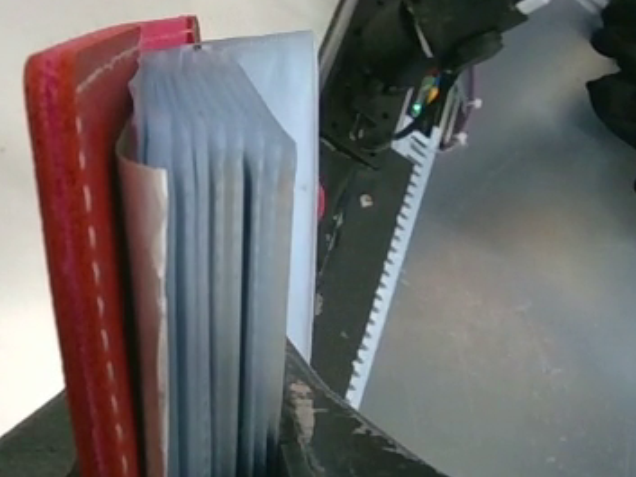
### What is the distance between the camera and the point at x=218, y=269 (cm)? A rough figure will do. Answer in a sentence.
The distance from the camera to the point at x=218, y=269 is 7 cm.

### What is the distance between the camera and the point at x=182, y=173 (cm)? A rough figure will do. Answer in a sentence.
The distance from the camera to the point at x=182, y=173 is 7 cm.

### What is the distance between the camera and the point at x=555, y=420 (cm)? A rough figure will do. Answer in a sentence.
The distance from the camera to the point at x=555, y=420 is 69 cm.

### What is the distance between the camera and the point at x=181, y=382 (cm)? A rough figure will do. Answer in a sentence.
The distance from the camera to the point at x=181, y=382 is 7 cm.

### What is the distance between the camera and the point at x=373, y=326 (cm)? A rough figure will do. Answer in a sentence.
The distance from the camera to the point at x=373, y=326 is 60 cm.

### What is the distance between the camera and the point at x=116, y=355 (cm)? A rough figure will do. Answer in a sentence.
The distance from the camera to the point at x=116, y=355 is 7 cm.

